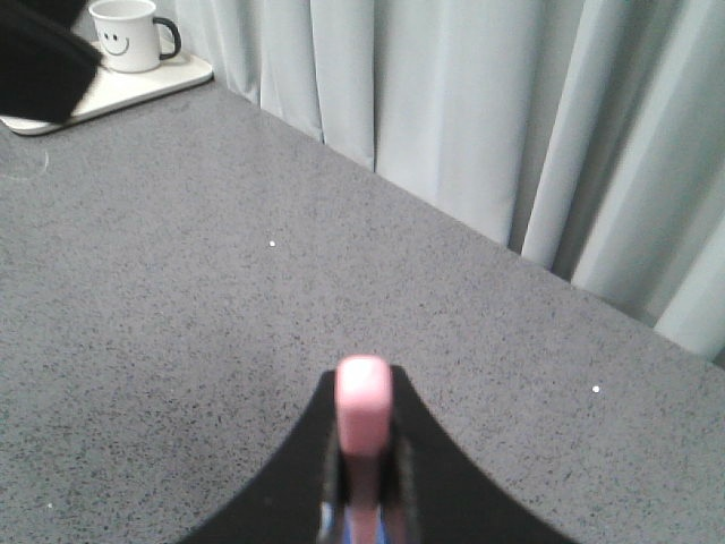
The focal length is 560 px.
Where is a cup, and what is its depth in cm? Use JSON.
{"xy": [125, 23], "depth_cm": 81.9}
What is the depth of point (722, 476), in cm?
41.4
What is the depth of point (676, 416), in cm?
45.3
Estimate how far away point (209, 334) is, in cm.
49.5
